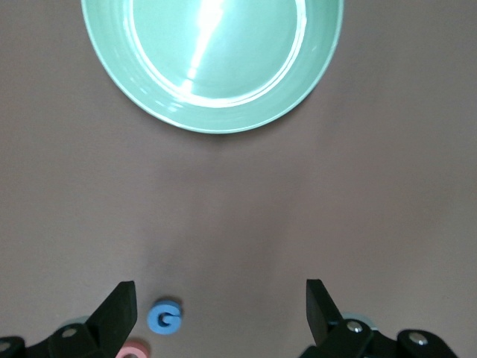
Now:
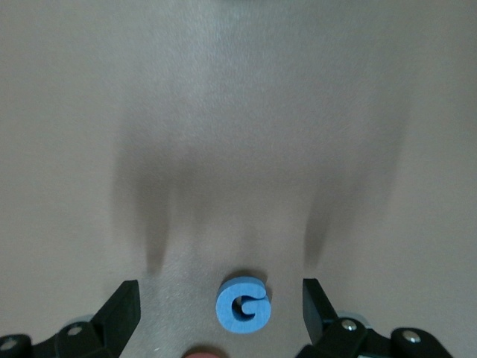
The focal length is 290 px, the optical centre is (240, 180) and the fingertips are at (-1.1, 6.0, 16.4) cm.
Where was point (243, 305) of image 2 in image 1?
[164, 317]
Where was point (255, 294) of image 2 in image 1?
[172, 312]
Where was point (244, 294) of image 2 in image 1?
[166, 311]
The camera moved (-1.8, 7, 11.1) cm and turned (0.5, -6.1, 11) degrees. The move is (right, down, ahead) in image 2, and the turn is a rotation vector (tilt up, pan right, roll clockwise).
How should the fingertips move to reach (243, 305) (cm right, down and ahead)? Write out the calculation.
Match in image 1: (164, 317)
Lens distortion: small, but the shift is too small to rely on once the turn is undone
Estimated depth ~ 16.4 cm
Right of the camera = (x - centre x) * depth / focal length = (243 - 240) * 16.4 / 290 = 0.2 cm
Down from the camera = (y - centre y) * depth / focal length = (305 - 180) * 16.4 / 290 = 7.1 cm
From the fingertips = (right, down, depth) - fingertips = (0.2, 7.1, 16.4) - (-1.1, 6.0, 16.4) = (1.3, 1.1, 0.0) cm
Is that point where the fingertips would close? maybe
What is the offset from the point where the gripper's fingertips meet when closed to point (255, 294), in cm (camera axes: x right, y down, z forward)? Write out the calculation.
Match in image 1: (172, 312)
Lens distortion: small
With the camera's turn undone = (172, 312) rotated by (-0.5, 6.1, -11) degrees = (230, 321)
Parallax in y = 321 - 294 = 27 px
Pixels from centre = 321 - 180 = 141 px
Depth = (focal length * move down - pixels from centre * move ahead) / parallax = (290 * 7 - 141 * 11.1) / 27 = (2030 - 1565.1) / 27 = 464.9 / 27 = 17.2 cm
Right of the camera = (x - centre x) * depth / focal length = (255 - 240) * 17.2 / 290 = 0.9 cm
Down from the camera = (y - centre y) * depth / focal length = (294 - 180) * 17.2 / 290 = 6.8 cm
From the fingertips = (right, down, depth) - fingertips = (0.9, 6.8, 17.2) - (-1.1, 6.0, 16.4) = (2.0, 0.8, 0.8) cm
Is that point where the fingertips would close? maybe
